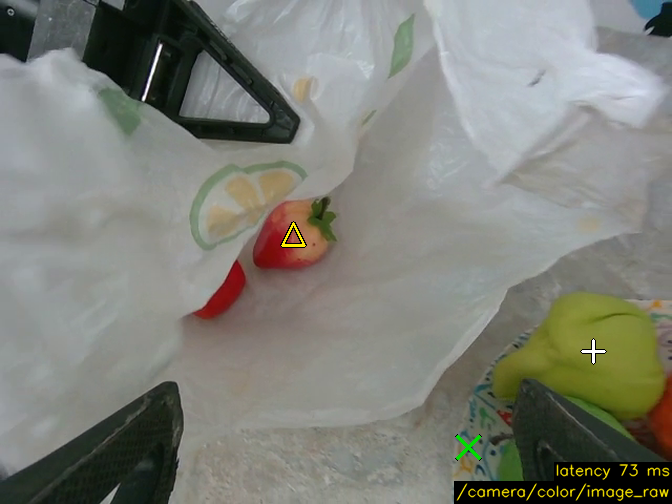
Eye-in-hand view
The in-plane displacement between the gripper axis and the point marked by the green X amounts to 7.5 centimeters right and 14.2 centimeters down.
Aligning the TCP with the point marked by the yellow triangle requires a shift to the left.
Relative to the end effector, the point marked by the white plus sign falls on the right.
